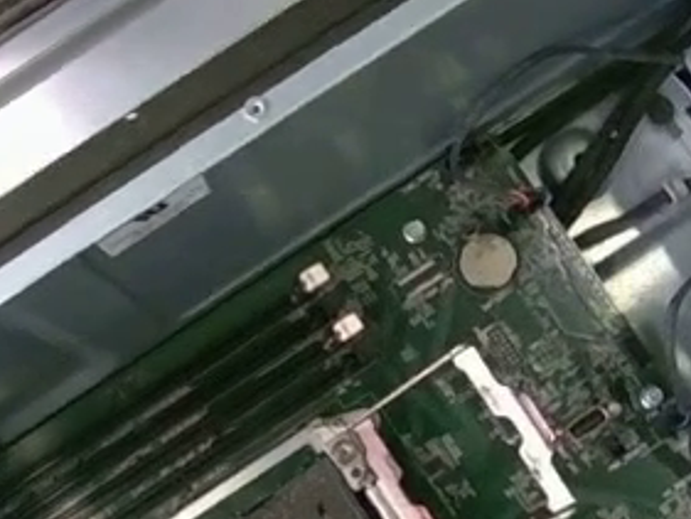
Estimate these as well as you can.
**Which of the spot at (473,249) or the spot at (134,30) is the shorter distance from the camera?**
The spot at (473,249)

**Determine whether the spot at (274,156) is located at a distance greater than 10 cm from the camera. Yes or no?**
Yes

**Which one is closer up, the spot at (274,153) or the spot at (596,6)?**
The spot at (274,153)

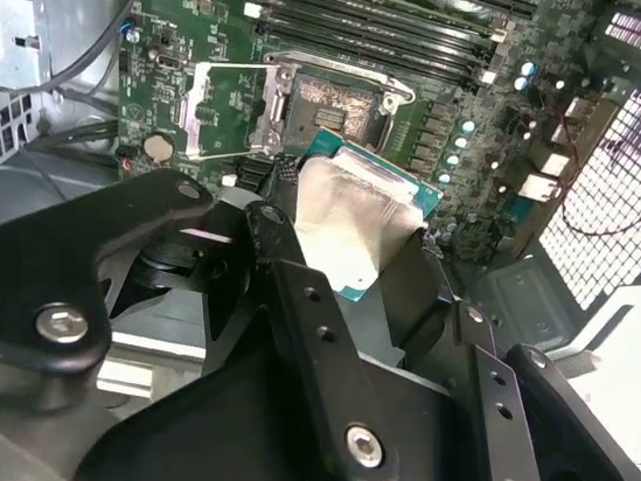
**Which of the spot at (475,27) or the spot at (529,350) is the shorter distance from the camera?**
The spot at (529,350)

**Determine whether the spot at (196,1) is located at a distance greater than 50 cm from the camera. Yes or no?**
No

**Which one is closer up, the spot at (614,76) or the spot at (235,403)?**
The spot at (235,403)

